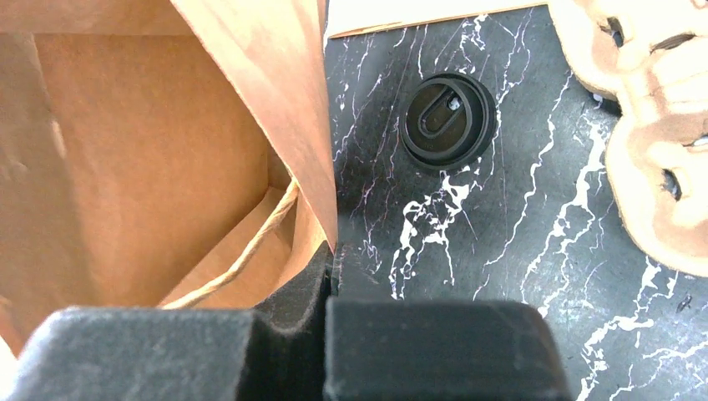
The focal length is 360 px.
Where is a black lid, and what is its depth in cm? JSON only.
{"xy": [451, 109], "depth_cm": 31.8}
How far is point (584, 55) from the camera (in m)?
0.220
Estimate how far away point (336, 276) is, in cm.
10.1
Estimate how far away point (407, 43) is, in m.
0.370
